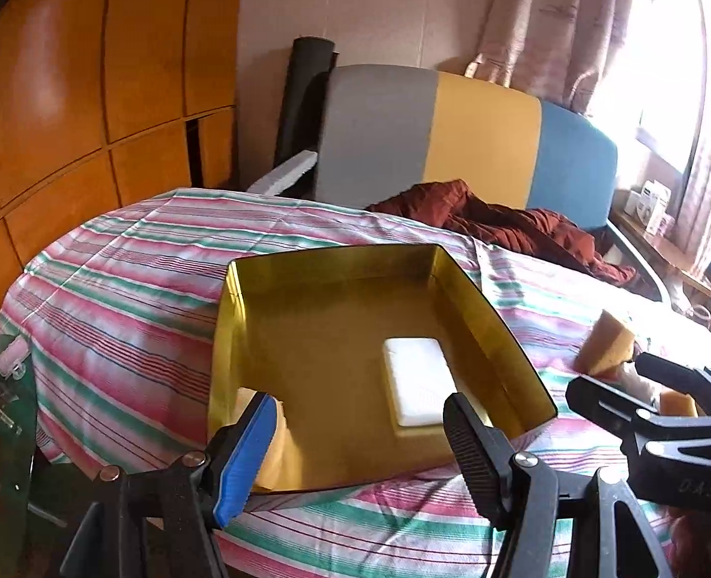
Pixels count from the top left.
<question>Estimate depth: the white foam block near (419, 387). Use a full sentence.</question>
<answer>Relative to the camera, the white foam block near (419, 387) sits at a depth of 10.0 in.</answer>
<question>Quick one: depth of the gold metal tray near (346, 269)? Use a full sentence.</question>
<answer>The camera sees the gold metal tray near (346, 269) at a depth of 15.8 in.</answer>
<question>closest to cam between the yellow sponge wedge near (609, 347) and pixel (445, 494)? Use a full sentence.</question>
<answer>Of the yellow sponge wedge near (609, 347) and pixel (445, 494), nearest the camera position is pixel (445, 494).</answer>
<question>Okay, pixel (381, 278) versus pixel (301, 407): which one's closer to the camera? Use a full sentence.</question>
<answer>Between pixel (381, 278) and pixel (301, 407), the lens is nearest to pixel (301, 407).</answer>
<question>What's the camera's distance to pixel (177, 164)? Use a full sentence.</question>
<answer>In camera coordinates, pixel (177, 164) has a depth of 37.4 in.</answer>
<question>Can you tell if pixel (338, 162) is more than 63 in away from the camera? Yes or no?</question>
<answer>no</answer>
<question>Distance, the yellow sponge wedge near (609, 347) to the white foam block near (419, 387)? Use a full sentence.</question>
<answer>Taking depth into account, the yellow sponge wedge near (609, 347) and the white foam block near (419, 387) are 10.3 in apart.</answer>
<question>Would you say pixel (136, 418) is behind pixel (227, 551), depth-wise, from the camera's view? Yes or no?</question>
<answer>yes</answer>
